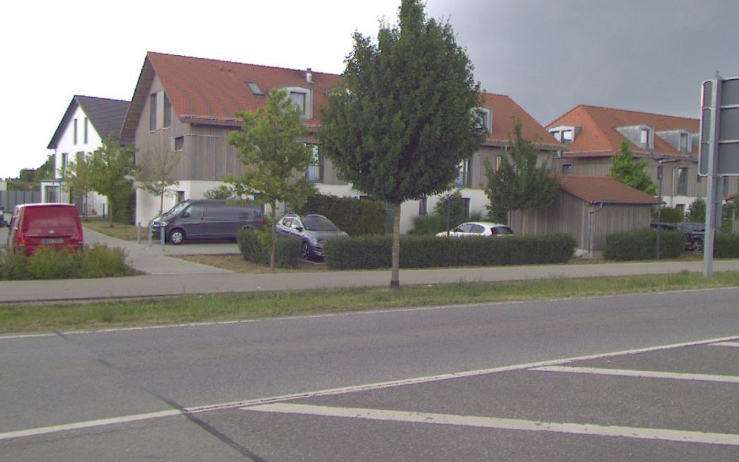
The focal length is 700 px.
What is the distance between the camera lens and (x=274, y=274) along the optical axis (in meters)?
18.5

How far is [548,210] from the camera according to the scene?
33.7 meters

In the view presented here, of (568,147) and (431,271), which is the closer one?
(431,271)

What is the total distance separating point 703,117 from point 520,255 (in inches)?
322

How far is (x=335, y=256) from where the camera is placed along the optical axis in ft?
74.3

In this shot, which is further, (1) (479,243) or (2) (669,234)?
(2) (669,234)

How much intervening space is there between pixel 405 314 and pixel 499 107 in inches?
1718

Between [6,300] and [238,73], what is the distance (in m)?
29.6

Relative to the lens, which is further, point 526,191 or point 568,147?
point 568,147

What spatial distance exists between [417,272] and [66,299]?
408 inches

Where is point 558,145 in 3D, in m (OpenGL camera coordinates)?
(15.64, 6.86, -59.38)

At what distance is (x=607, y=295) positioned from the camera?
42.7ft

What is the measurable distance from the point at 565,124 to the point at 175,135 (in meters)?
33.9

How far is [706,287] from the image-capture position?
14821 mm

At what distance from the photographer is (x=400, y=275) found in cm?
1951

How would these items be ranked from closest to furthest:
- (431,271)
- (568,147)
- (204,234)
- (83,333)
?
(83,333)
(431,271)
(204,234)
(568,147)

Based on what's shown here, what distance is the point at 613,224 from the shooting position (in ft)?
101

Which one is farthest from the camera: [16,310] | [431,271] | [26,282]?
[431,271]

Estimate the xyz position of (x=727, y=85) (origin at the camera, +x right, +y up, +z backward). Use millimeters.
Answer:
(10690, 4208, -21738)

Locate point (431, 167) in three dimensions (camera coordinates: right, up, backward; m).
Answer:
(1.41, 1.42, -16.34)

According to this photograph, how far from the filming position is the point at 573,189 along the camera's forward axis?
107 feet

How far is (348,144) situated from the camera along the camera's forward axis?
16.3 meters

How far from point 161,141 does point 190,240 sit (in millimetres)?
11965
